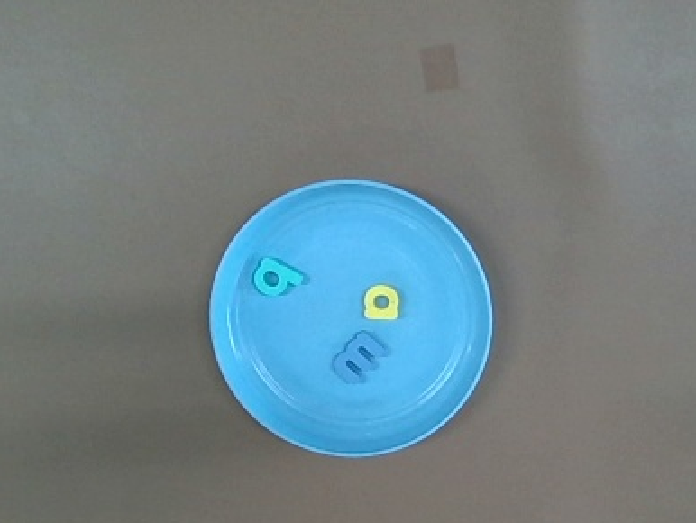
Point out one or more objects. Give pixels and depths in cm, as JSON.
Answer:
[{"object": "blue plate", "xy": [381, 231], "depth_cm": 50.2}]

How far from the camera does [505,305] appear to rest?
1.645 ft

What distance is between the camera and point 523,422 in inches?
20.01

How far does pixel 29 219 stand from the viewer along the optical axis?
0.532m

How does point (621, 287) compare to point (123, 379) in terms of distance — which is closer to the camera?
point (621, 287)

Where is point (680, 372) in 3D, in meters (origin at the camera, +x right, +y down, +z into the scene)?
(0.248, 0.082, 0.492)

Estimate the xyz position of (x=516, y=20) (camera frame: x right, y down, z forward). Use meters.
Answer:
(0.117, -0.165, 0.481)

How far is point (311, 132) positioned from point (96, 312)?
0.678ft

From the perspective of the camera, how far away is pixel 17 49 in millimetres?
520

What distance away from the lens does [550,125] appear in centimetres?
48.6

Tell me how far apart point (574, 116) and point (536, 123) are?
27mm

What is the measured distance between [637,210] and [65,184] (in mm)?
409

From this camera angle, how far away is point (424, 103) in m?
0.494

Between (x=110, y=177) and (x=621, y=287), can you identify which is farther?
(x=110, y=177)

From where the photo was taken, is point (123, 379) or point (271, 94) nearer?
point (271, 94)

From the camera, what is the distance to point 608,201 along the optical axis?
0.486 m

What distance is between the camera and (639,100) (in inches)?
18.80

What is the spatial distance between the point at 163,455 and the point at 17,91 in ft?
0.924
